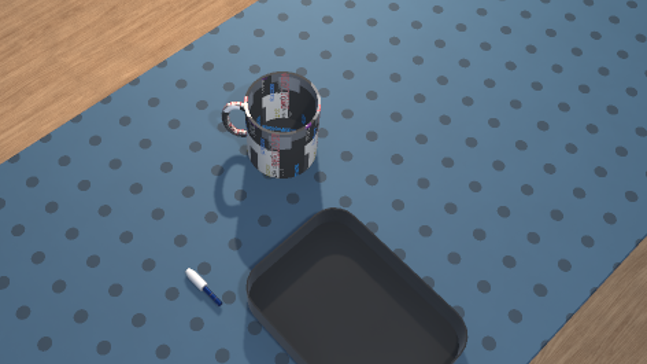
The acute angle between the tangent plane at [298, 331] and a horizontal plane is 0°.
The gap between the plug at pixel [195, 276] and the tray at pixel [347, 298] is 2.9 cm.
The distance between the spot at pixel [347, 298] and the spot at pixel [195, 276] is 18.3 cm.
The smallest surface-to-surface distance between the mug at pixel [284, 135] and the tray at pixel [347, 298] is 7.4 cm.
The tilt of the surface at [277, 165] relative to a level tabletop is 90°.
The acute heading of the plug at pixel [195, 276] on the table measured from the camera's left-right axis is 43°.
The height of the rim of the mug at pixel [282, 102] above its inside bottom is 10.2 cm.
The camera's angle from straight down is 28°.
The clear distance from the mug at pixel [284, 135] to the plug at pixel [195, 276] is 15.9 cm.
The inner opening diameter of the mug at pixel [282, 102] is 8.7 cm.
